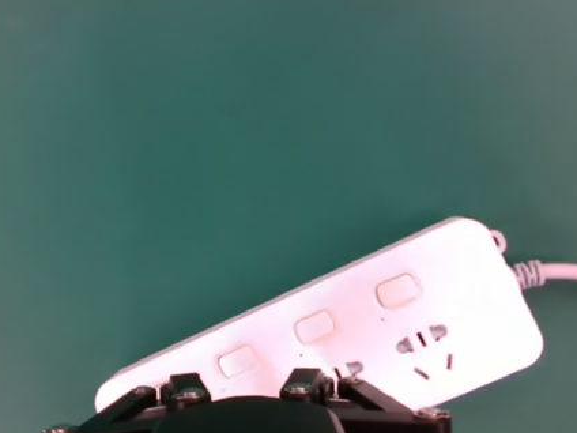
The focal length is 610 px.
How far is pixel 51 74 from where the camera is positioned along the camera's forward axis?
33.2 centimetres

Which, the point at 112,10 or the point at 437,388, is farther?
the point at 112,10

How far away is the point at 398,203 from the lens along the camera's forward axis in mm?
317

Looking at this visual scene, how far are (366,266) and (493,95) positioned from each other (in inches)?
4.23

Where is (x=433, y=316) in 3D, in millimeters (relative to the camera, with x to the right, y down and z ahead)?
(67, 46, 288)

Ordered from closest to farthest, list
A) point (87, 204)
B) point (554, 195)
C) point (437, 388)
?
point (437, 388) → point (554, 195) → point (87, 204)

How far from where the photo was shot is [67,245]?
1.090 feet

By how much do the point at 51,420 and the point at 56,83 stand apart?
186 mm

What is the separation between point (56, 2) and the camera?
0.332m

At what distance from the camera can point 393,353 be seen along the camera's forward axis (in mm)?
291

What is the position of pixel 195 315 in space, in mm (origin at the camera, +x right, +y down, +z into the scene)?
(-50, 53, 326)

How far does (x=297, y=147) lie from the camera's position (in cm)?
32.1

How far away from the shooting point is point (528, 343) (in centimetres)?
28.6

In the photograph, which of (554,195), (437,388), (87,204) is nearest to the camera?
(437,388)

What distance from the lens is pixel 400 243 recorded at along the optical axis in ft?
0.988

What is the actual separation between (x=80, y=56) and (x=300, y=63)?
12.0cm

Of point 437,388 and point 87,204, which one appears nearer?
point 437,388

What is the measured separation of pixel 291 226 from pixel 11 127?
0.165 meters

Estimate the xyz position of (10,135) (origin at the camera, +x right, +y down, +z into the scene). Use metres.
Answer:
(-0.155, -0.045, 0.334)

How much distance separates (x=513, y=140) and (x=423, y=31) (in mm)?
70

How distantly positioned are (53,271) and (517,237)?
24.4 centimetres

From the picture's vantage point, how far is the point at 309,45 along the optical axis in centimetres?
32.0

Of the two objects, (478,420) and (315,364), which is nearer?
(315,364)
